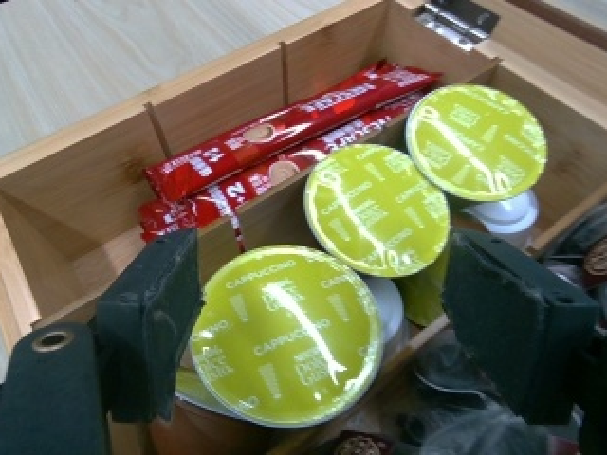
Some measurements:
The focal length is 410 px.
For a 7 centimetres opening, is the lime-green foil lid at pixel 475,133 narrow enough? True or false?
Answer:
true
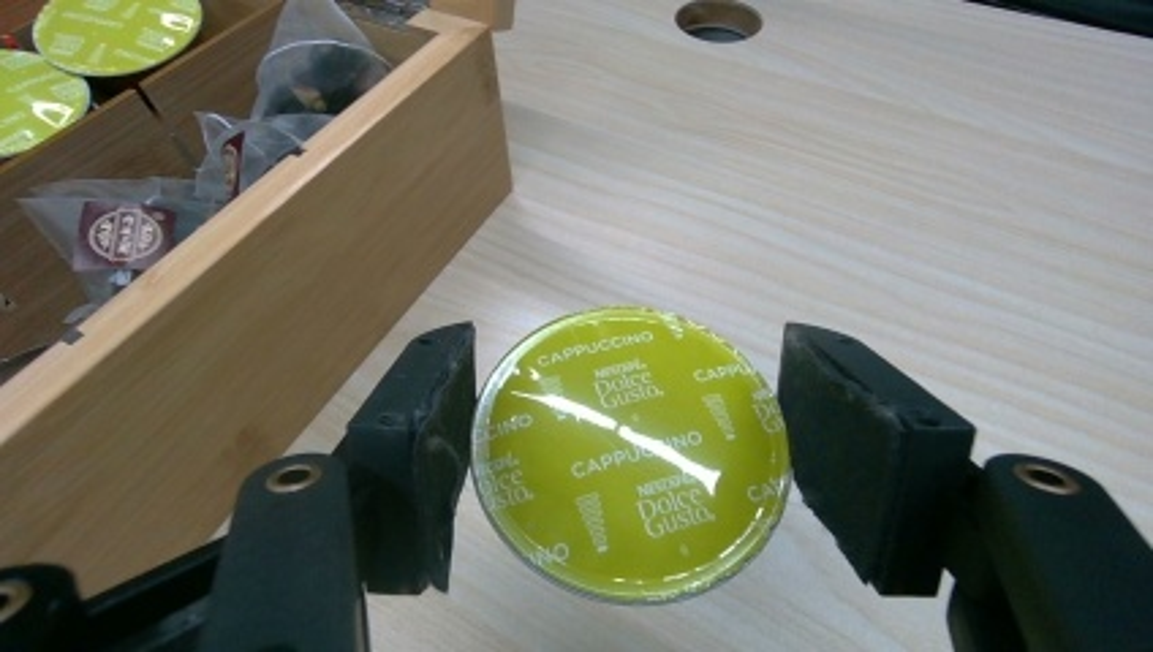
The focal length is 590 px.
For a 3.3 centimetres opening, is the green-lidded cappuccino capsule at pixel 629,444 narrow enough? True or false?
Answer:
false
